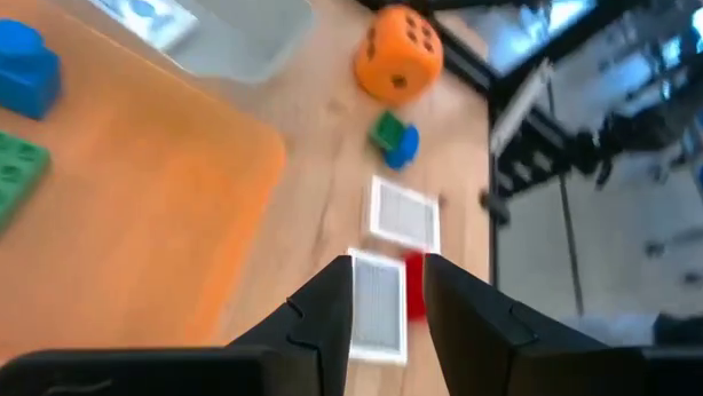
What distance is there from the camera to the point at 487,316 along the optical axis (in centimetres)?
6.7

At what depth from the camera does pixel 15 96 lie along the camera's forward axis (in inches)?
9.26

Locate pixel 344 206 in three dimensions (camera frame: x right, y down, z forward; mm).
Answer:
(-8, 9, 370)

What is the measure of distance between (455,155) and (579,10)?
258 millimetres

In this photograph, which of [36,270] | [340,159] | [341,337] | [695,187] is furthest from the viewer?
[695,187]

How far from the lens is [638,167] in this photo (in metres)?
3.528

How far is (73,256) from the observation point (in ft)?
0.767

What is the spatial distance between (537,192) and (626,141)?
179.6 cm

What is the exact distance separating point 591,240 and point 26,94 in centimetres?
286.3

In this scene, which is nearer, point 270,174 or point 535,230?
point 270,174

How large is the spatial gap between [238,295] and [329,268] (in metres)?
0.210

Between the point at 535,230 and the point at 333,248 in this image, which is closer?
the point at 333,248

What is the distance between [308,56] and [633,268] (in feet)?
10.141

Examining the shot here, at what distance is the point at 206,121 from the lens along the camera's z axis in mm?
318

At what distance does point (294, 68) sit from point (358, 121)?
9.3cm

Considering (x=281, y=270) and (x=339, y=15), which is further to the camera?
(x=339, y=15)

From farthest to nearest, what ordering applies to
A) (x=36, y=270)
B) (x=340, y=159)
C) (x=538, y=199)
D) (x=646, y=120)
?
(x=538, y=199) → (x=646, y=120) → (x=340, y=159) → (x=36, y=270)

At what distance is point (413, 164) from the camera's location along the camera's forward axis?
457 mm

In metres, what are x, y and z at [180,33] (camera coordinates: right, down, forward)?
(-0.149, -0.143, 0.321)

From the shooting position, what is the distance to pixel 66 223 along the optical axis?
9.41 inches

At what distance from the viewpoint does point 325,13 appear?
18.96 inches

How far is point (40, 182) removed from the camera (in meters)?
0.240

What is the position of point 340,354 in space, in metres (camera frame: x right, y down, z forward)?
(-0.002, 0.034, 0.081)
